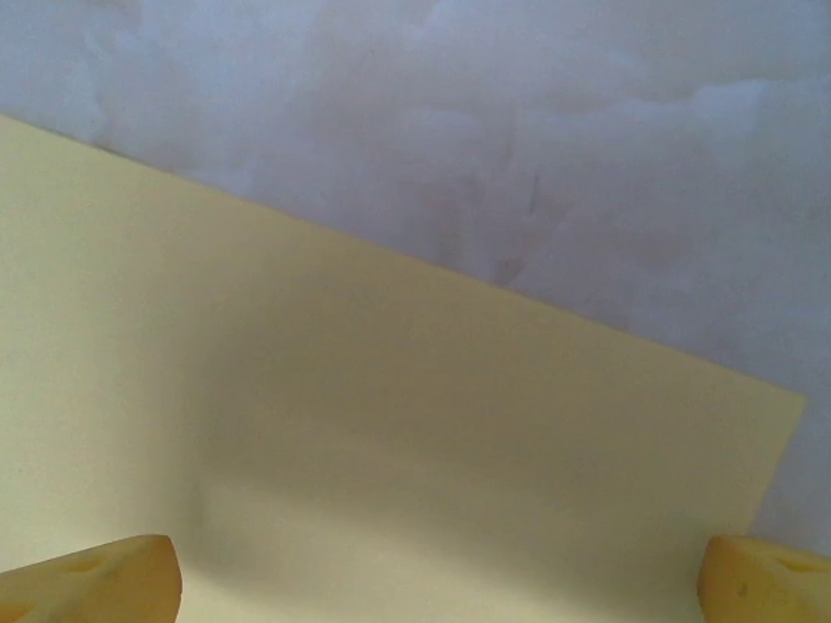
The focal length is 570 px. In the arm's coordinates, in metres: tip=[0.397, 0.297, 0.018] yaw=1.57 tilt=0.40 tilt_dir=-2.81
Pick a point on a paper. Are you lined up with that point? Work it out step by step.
Paper: pixel (423, 478)
Going straight down, the gripper lands at: (446, 547)
Offset right in the image ≈ -0.004 m
Offset up in the image ≈ 0.012 m
Image right, in the arm's axes = (cos(yaw), sin(yaw)) = (cos(1.57), sin(1.57)) = (0.001, 1.000)
Image up, in the arm's axes = (-sin(yaw), cos(yaw)) = (-1.000, 0.001)
Move = offset right × image right + offset up × image up = -0.004 × (0.001, 1.000) + 0.012 × (-1.000, 0.001) = (-0.012, -0.004) m
Goal = tip + move = (0.397, 0.297) + (-0.012, -0.004) = (0.385, 0.293) m
Distance to move = √((-0.012)² + (-0.004)²) = 0.013 m
Lined up (within 0.02 m)? 0.013 < 0.02, so yes
